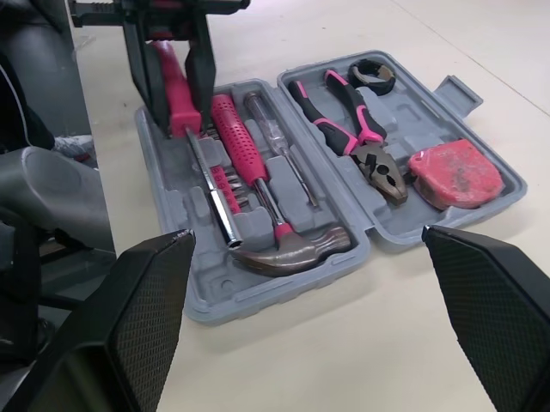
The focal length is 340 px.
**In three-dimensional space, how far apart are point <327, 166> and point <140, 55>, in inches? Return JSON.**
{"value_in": 5.6}

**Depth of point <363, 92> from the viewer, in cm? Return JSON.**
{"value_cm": 30.8}

